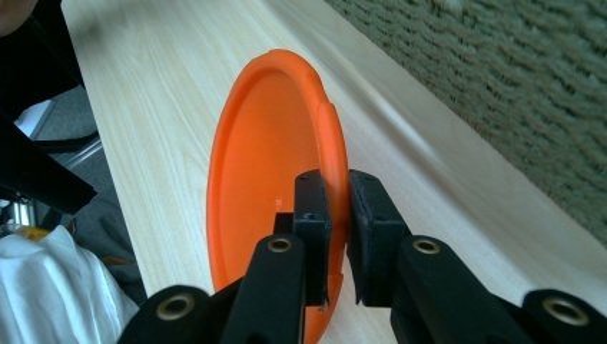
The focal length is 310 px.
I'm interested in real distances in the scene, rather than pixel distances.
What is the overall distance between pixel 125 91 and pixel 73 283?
0.200 metres

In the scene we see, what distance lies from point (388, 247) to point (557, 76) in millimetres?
114

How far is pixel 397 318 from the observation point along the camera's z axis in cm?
7.0

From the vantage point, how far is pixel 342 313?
0.183m

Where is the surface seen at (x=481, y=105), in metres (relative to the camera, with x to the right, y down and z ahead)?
(0.102, -0.038, 0.177)

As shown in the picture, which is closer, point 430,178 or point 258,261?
point 258,261

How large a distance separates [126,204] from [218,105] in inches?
4.49

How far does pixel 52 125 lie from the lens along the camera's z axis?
57.65 inches

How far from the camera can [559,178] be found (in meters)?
0.158

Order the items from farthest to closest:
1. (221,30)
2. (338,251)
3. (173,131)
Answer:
(221,30), (173,131), (338,251)

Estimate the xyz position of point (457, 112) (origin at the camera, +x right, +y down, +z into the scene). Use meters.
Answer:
(0.102, -0.039, 0.205)

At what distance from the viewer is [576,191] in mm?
153

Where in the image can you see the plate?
(265,172)

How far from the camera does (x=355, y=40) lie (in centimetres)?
25.6

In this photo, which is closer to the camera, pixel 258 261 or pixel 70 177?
pixel 258 261

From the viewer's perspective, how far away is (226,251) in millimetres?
212

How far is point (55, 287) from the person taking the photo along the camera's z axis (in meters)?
0.301

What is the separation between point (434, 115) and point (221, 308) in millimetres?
196
